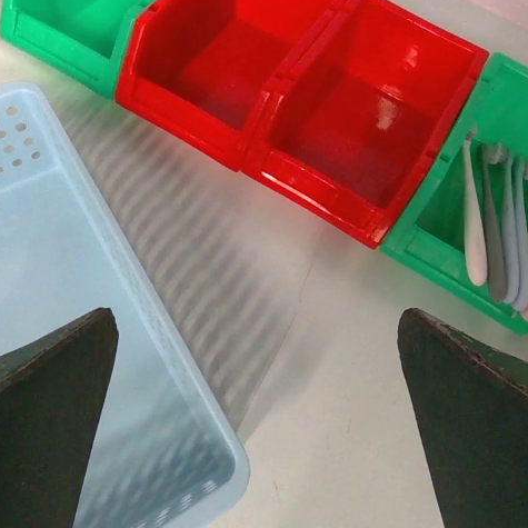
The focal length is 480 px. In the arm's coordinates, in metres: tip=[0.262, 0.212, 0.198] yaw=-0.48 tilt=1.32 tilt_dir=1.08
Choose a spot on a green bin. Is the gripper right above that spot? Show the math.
Green bin: pixel (526, 113)
Where the gripper would land: (244, 409)
Offset right in the picture: about 0.228 m
Offset up in the picture: about 0.228 m
Picture right, in the arm's axes = (cos(yaw), sin(yaw)) = (cos(-0.48), sin(-0.48)) = (0.887, -0.462)
Picture up, in the arm's axes = (-sin(yaw), cos(yaw)) = (0.462, 0.887)
Move = offset right * picture right + offset up * picture up = 0.228 * (0.887, -0.462) + 0.228 * (0.462, 0.887) = (0.308, 0.097) m
Goal = tip + move = (0.262, 0.212) + (0.308, 0.097) = (0.570, 0.309) m
Distance to move = sqrt(0.308^2 + 0.097^2) = 0.323 m
Lined up (within 0.02 m)? 0.323 >= 0.02, so no
